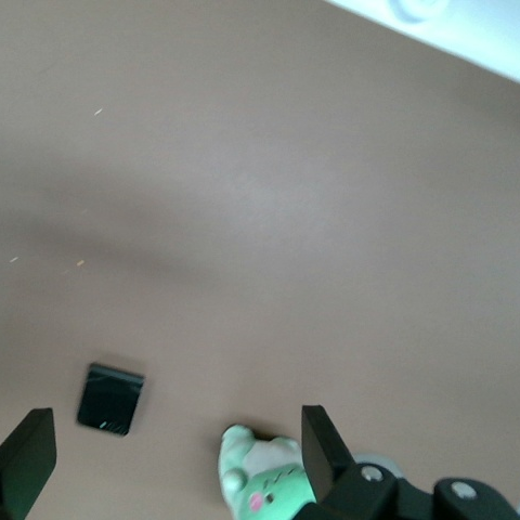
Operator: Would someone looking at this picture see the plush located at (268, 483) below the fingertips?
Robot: yes
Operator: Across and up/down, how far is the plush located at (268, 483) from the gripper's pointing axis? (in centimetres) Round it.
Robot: right by 8cm and down by 20cm
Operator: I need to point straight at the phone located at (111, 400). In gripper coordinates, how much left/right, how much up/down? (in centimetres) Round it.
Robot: left by 11cm and down by 16cm
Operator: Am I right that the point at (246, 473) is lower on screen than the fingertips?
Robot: yes
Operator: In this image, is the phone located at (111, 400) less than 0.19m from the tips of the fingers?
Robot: no
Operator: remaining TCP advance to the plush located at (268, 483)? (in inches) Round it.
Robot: approximately 10in
